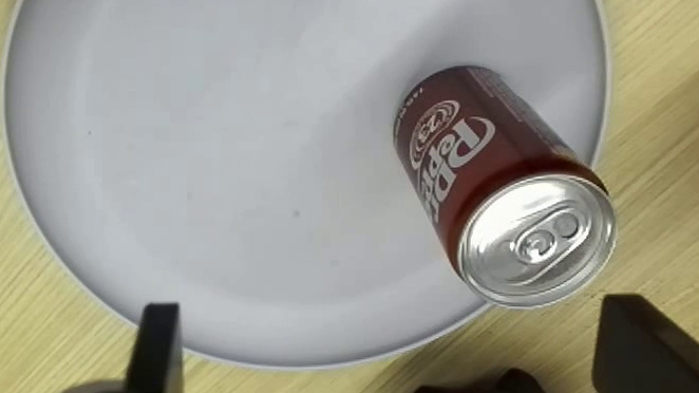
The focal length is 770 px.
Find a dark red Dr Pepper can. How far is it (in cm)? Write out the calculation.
Location: (516, 202)
Edges: (442, 241), (555, 134)
Span in the image = sqrt((555 - 442)**2 + (241 - 134)**2) = 156 px
Actual span ~ 5.3 cm
Distance = focal length * actual span / span in the image = 770 * 5.3 / 156 = 26.2 cm
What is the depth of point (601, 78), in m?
0.330
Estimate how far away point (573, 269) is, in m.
0.266
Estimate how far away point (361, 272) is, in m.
0.396
